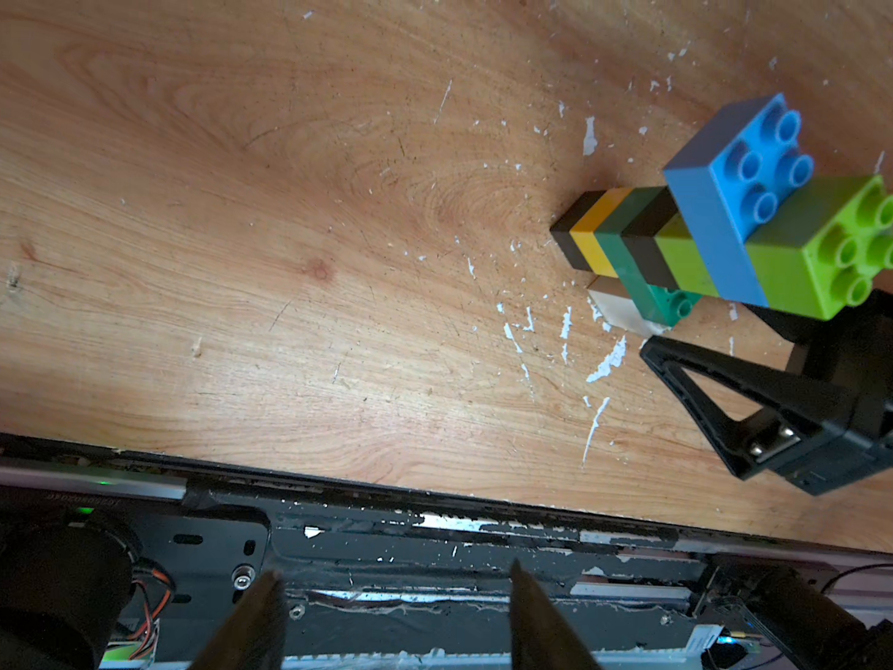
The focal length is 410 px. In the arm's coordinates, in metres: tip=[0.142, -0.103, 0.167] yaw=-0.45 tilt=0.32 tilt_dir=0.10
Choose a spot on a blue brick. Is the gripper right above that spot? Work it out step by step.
Blue brick: pixel (740, 164)
Where the gripper would land: (315, 368)
Gap right in the picture ≈ 0.133 m
Gap up in the picture ≈ 0.093 m
Picture right, in the arm's axes = (cos(yaw), sin(yaw)) = (cos(-0.45), sin(-0.45)) = (0.900, -0.435)
Picture up, in the arm's axes = (-sin(yaw), cos(yaw)) = (0.435, 0.900)
Move = gap right × picture right + gap up × picture up = 0.133 × (0.900, -0.435) + 0.093 × (0.435, 0.900) = (0.160, 0.026) m
Goal = tip + move = (0.142, -0.103) + (0.160, 0.026) = (0.302, -0.077) m
Length of the move = √(0.160² + 0.026²) = 0.162 m
Lined up (within 0.02 m)? 0.162 ≥ 0.02, so no
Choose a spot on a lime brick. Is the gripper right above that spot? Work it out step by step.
Lime brick: pixel (826, 243)
Where the gripper would land: (315, 368)
Gap right in the picture ≈ 0.154 m
Gap up in the picture ≈ 0.070 m
Picture right, in the arm's axes = (cos(yaw), sin(yaw)) = (cos(-0.45), sin(-0.45)) = (0.900, -0.435)
Picture up, in the arm's axes = (-sin(yaw), cos(yaw)) = (0.435, 0.900)
Move = gap right × picture right + gap up × picture up = 0.154 × (0.900, -0.435) + 0.070 × (0.435, 0.900) = (0.169, -0.004) m
Goal = tip + move = (0.142, -0.103) + (0.169, -0.004) = (0.311, -0.107) m
Length of the move = √(0.169² + (-0.004)²) = 0.169 m
Lined up (within 0.02 m)? 0.169 ≥ 0.02, so no
